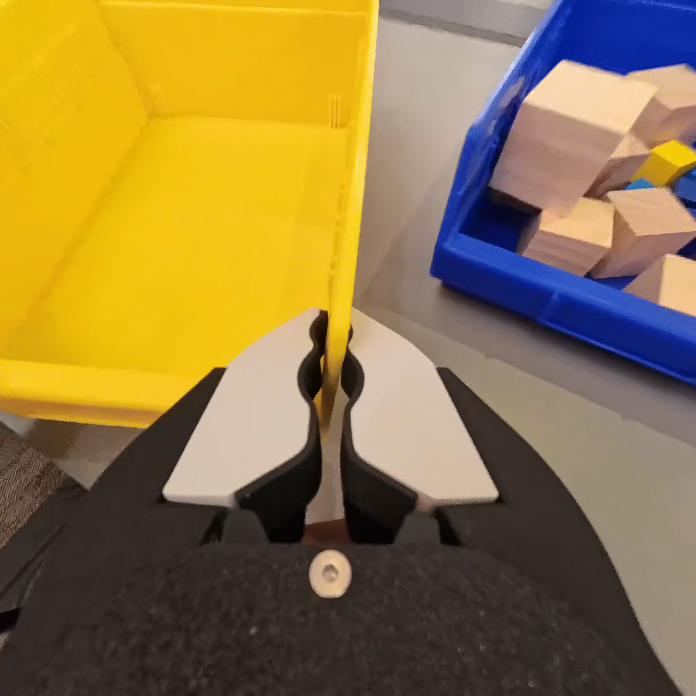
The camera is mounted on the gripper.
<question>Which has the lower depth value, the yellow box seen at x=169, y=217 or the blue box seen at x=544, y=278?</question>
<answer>the blue box</answer>
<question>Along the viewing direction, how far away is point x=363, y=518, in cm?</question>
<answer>15.8 cm</answer>
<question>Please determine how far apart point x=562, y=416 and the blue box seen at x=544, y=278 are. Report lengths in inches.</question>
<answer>3.0 in</answer>
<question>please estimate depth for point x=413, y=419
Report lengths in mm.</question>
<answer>81 mm</answer>
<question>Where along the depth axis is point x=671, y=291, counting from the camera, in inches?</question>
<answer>7.2 in</answer>
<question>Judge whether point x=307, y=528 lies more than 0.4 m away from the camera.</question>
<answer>no</answer>
